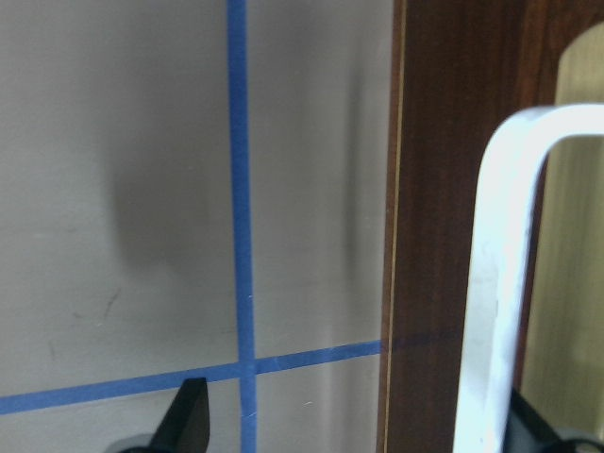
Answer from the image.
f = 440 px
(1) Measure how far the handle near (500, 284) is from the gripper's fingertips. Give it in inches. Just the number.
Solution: 2.8
